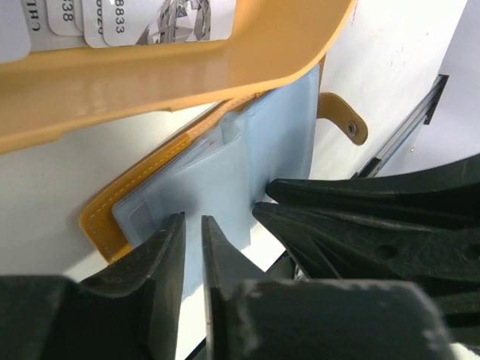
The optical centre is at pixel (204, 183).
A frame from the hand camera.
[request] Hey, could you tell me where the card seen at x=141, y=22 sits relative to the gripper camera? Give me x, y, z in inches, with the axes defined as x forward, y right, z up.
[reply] (3.7, -0.7, 1.9)
